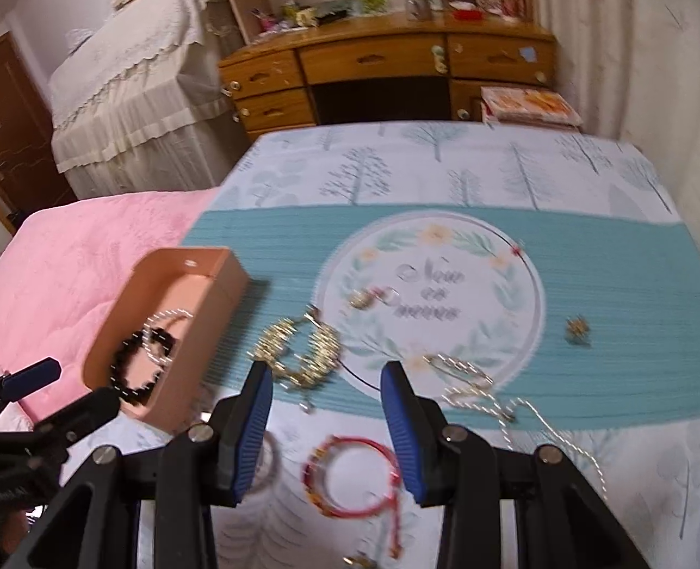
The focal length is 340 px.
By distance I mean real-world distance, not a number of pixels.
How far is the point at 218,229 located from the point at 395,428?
38.1 centimetres

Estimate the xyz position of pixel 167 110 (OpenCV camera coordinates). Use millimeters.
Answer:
(-753, -737, 1108)

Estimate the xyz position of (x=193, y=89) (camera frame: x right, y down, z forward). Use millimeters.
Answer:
(-614, -787, 1060)

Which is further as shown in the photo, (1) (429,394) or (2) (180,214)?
(2) (180,214)

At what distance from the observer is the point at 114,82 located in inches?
43.18

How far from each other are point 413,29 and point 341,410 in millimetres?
1044

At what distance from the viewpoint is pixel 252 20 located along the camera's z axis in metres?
1.086

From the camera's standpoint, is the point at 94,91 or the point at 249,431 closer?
the point at 249,431

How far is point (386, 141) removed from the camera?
1.486ft

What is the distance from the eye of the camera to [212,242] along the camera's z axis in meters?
0.392

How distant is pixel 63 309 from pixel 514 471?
922 mm

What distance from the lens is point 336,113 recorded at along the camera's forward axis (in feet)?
3.778

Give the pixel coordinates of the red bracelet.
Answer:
[352, 475]

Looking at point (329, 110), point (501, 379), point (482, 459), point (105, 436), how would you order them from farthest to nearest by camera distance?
point (329, 110) → point (105, 436) → point (501, 379) → point (482, 459)

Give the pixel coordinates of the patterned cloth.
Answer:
[597, 480]

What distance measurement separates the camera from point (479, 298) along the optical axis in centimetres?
26.9

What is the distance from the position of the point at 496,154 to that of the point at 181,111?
1.250 meters

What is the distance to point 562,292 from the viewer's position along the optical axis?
253 mm

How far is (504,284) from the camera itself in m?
0.272
